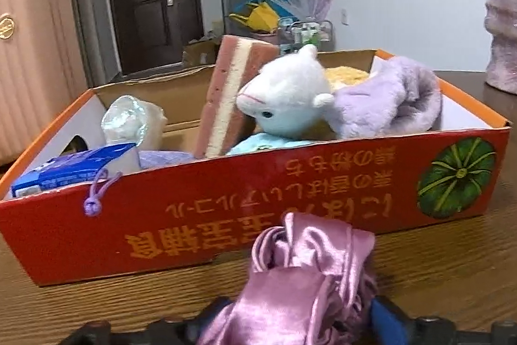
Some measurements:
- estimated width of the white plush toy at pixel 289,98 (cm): 5.8
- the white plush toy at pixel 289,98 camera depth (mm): 207
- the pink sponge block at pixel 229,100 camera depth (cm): 23.7
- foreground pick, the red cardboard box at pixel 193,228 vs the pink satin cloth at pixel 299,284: pink satin cloth
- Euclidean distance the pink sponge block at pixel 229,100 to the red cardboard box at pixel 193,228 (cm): 10.7
